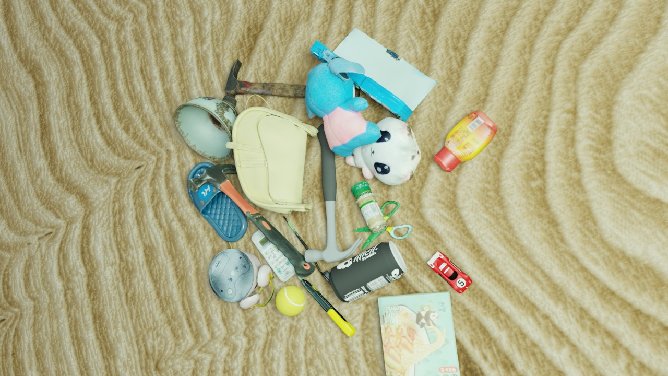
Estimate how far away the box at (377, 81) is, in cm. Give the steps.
Endpoints: (317, 41), (414, 110)
Physical size ≈ 25.4 cm
Size in pixels = √((414 - 317)² + (110 - 41)²) = 119 px
Focal length ≈ 480 px
Distance from the camera = focal length · physical size / size in pixels = 480 · 25.4 / 119 = 102.5 cm
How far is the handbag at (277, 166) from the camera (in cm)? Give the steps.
Endpoints: (272, 109), (272, 211)
Physical size ≈ 22.3 cm
Size in pixels = 211 - 109 = 102 px
Distance from the camera = focal length · physical size / size in pixels = 480 · 22.3 / 102 = 104.9 cm
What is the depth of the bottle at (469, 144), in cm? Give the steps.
Endpoints: (440, 166), (488, 117)
Physical size ≈ 14.0 cm
Size in pixels = √((488 - 440)² + (166 - 117)²) = 69 px
Distance from the camera = focal length · physical size / size in pixels = 480 · 14.0 / 69 = 97.4 cm
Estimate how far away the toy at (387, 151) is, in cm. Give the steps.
Endpoints: (411, 128), (365, 177)
Physical size ≈ 14.2 cm
Size in pixels = √((411 - 365)² + (177 - 128)²) = 67 px
Distance from the camera = focal length · physical size / size in pixels = 480 · 14.2 / 67 = 101.7 cm
